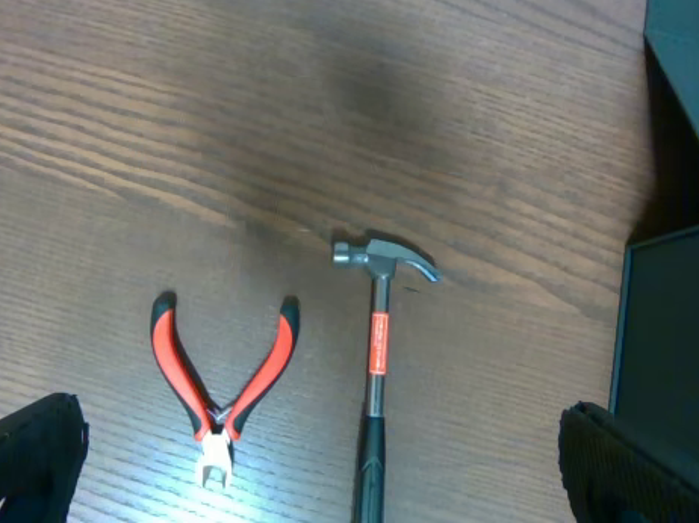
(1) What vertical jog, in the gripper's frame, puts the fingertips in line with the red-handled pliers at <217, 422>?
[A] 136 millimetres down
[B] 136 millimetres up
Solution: [A] 136 millimetres down
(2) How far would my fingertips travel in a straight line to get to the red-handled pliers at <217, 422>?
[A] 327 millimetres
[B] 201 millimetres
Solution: [B] 201 millimetres
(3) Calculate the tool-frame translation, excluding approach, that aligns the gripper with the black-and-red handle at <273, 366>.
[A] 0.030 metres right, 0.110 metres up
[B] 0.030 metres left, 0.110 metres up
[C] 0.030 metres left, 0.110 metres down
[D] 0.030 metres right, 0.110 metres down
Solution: [C] 0.030 metres left, 0.110 metres down
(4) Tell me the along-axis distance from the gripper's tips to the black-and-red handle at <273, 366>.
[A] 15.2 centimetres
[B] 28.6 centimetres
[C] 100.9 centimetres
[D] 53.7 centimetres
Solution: [A] 15.2 centimetres
